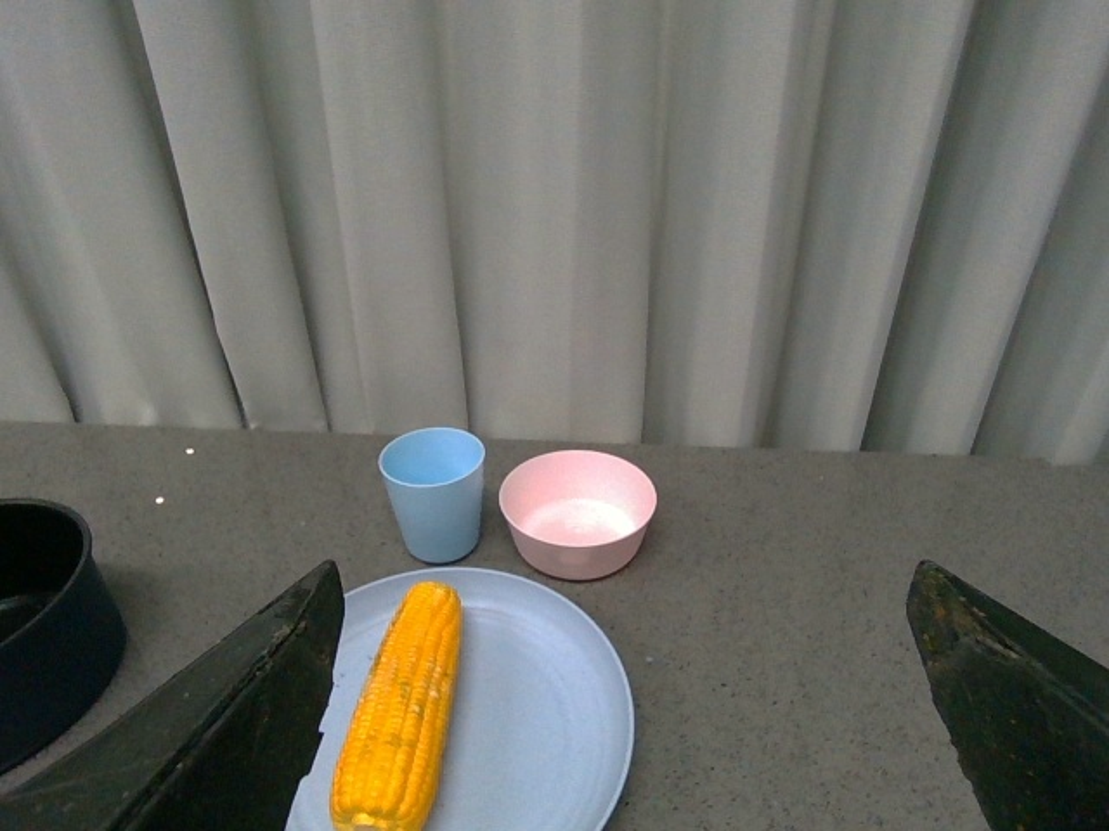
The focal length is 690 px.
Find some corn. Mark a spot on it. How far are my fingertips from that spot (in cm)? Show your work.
Where the fingertips would meet: at (609, 578), depth ~ 10.0 cm
Corn: at (390, 760), depth ~ 33.3 cm
Ahead = object depth - fingertip depth = 33.3 - 10.0 = 23.3 cm
Right of the fingertips ~ -8.8 cm
Down from the fingertips ~ 14.1 cm
Distance = sqrt(ahead**2 + right**2 + down**2) = sqrt(23.3**2 + (-8.8)**2 + 14.1**2) = 28.6 cm
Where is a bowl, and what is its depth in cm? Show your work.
Position in the image: (576, 506)
Edges: (505, 515), (652, 515)
Size in the image = 652 - 505 = 147 px
Physical size ~ 11.4 cm
Depth = focal length * physical size / size in the image = 690 * 11.4 / 147 = 53.5 cm
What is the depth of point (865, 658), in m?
0.447
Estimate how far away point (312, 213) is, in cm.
59.6
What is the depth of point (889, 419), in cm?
68.8
